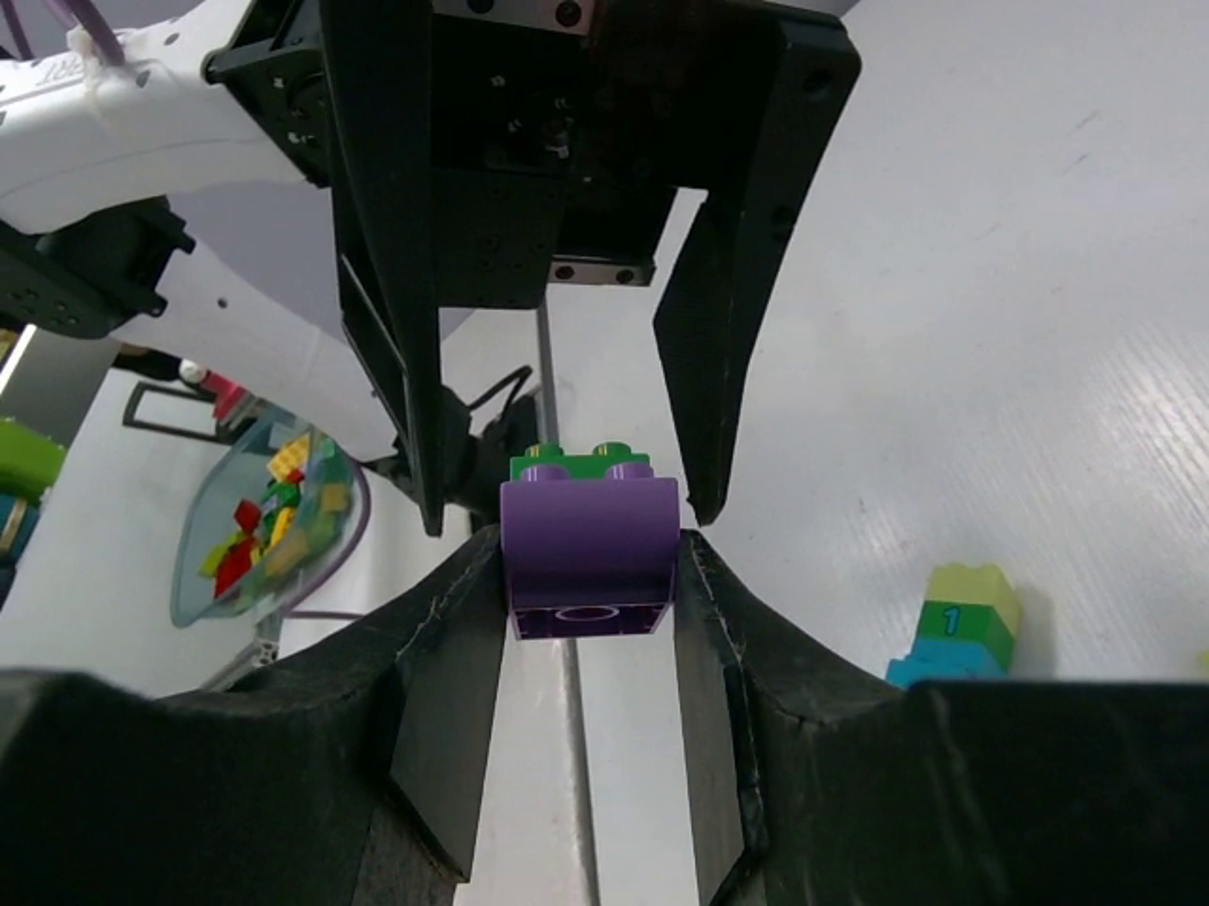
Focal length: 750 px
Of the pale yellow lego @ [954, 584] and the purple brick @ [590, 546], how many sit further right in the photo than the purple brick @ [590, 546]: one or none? One
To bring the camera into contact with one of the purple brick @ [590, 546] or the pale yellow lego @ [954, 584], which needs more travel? The pale yellow lego
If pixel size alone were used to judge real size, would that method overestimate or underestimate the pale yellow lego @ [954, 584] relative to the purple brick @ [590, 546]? Underestimate
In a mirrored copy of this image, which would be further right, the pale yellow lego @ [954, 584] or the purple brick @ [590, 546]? The purple brick
